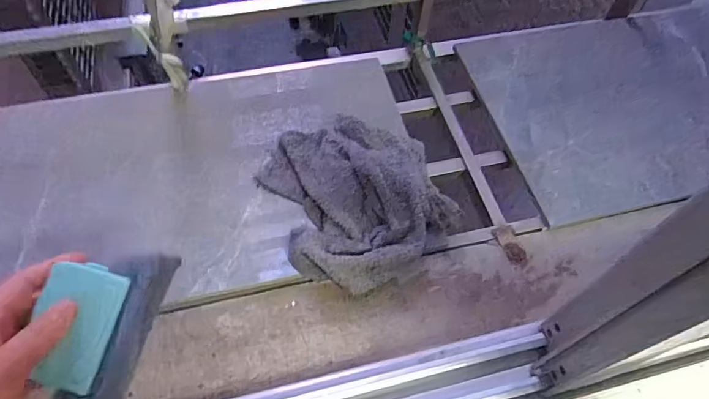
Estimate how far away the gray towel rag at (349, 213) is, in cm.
54.1
